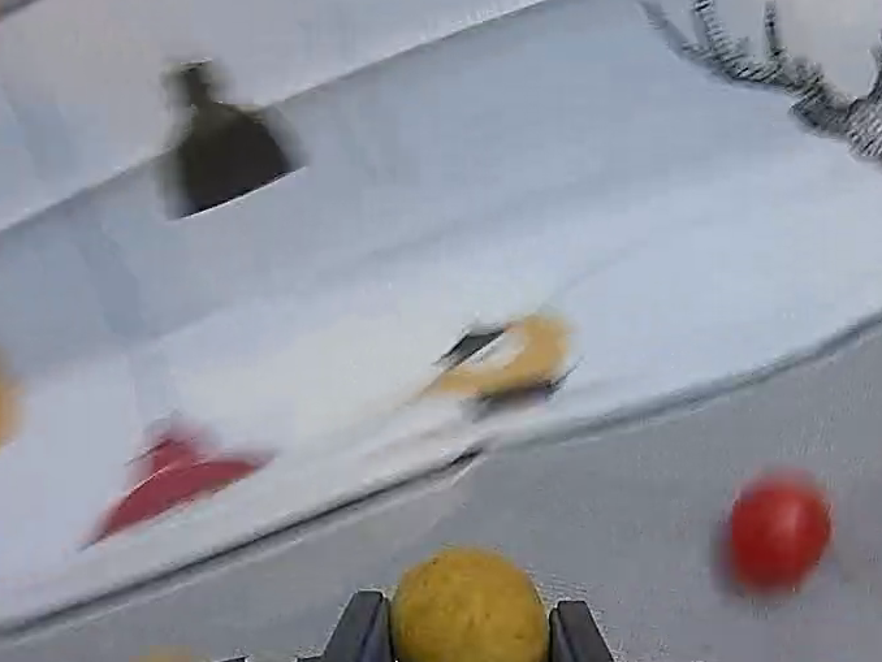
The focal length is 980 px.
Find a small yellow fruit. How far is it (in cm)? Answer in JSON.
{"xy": [465, 615], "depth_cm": 13.0}
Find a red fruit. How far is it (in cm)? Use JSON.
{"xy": [782, 516], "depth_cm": 25.9}
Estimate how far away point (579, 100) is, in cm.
41.9
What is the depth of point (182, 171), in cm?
39.8
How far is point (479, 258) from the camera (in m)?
0.42
